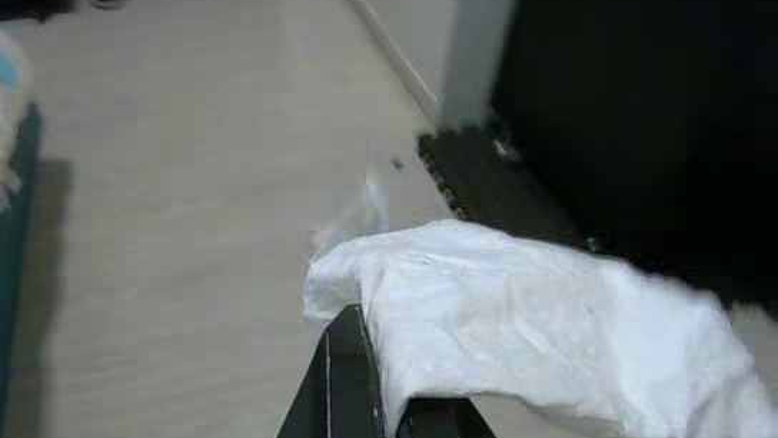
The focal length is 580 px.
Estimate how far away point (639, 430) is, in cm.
8.7
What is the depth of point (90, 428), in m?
0.86
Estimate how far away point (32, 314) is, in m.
0.96
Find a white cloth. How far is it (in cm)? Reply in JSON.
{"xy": [629, 357], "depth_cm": 9.8}
